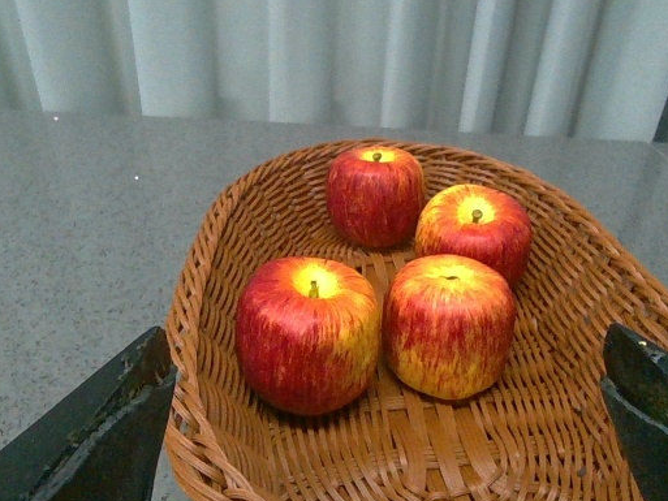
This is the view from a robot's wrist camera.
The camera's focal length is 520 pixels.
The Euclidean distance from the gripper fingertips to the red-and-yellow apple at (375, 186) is 24.4 cm.
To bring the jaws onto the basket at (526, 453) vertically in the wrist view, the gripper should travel 14.0 cm down.
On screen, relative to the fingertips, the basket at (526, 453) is lower.
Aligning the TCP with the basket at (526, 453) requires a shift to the right.
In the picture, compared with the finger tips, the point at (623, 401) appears lower.
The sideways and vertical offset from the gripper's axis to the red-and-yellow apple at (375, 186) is 2.1 cm right and 8.0 cm down.
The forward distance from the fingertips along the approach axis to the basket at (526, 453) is 7.5 cm.
